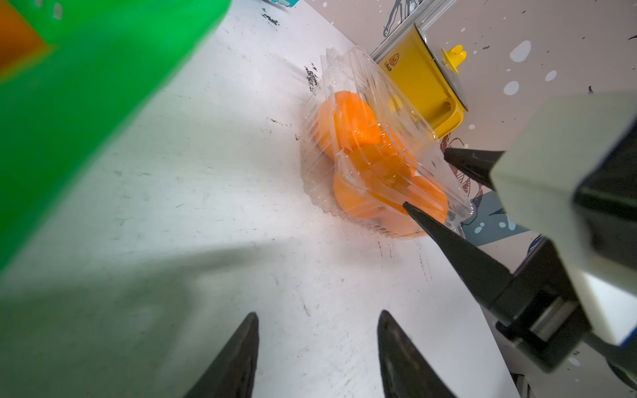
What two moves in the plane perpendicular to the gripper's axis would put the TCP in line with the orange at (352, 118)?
right: 0.030m / up: 0.057m
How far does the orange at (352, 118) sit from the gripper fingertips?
0.145m
